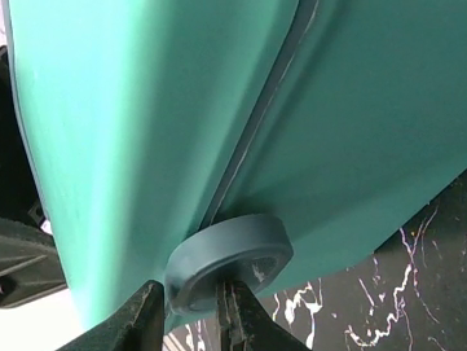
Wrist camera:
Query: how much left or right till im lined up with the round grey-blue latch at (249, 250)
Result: 1.7 centimeters right, roughly.
